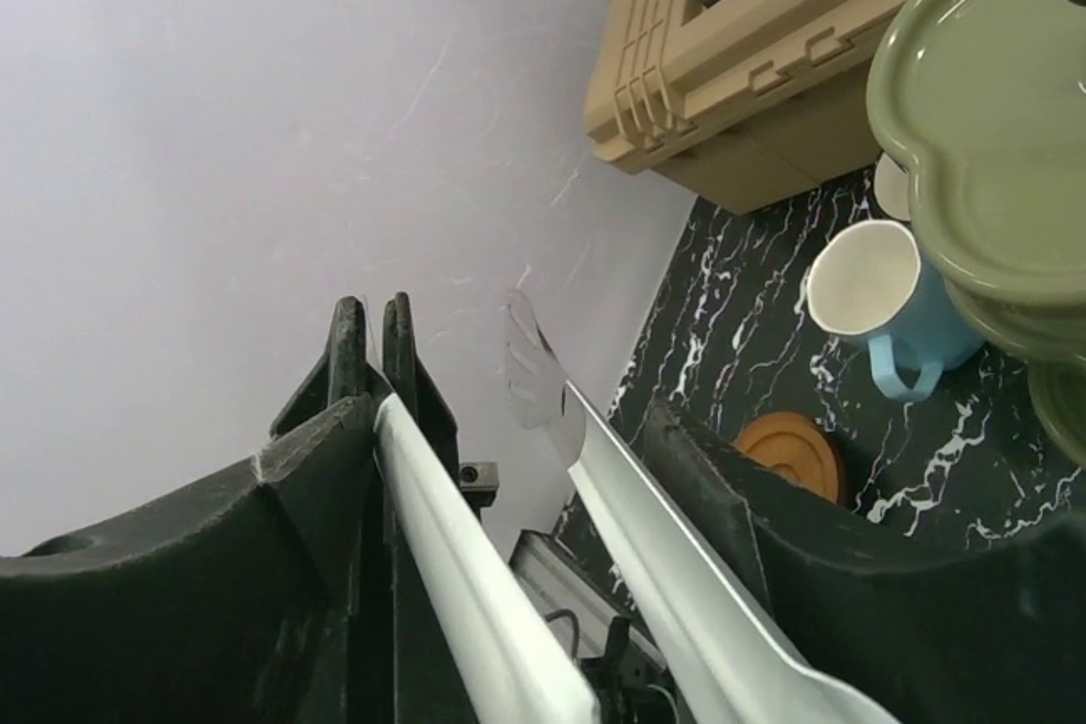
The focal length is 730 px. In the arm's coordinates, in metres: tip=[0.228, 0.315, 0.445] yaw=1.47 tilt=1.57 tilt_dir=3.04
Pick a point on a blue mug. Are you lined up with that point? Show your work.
Blue mug: at (877, 298)
Spot straight below the gripper: (977, 589)
Error right in the image ≈ -0.044 m
Error up in the image ≈ 0.226 m
Image right, in the arm's axes = (cos(yaw), sin(yaw)) = (cos(1.47), sin(1.47)) = (0.101, 0.995)
Image up, in the arm's axes = (-sin(yaw), cos(yaw)) = (-0.995, 0.101)
Move = error right × image right + error up × image up = -0.044 × (0.101, 0.995) + 0.226 × (-0.995, 0.101) = (-0.229, -0.021) m
New position = tip + move = (0.228, 0.315) + (-0.229, -0.021) = (-0.001, 0.294) m
Length of the move = √((-0.229)² + (-0.021)²) = 0.230 m
Lined up (within 0.02 m)? 0.230 ≥ 0.02, so no
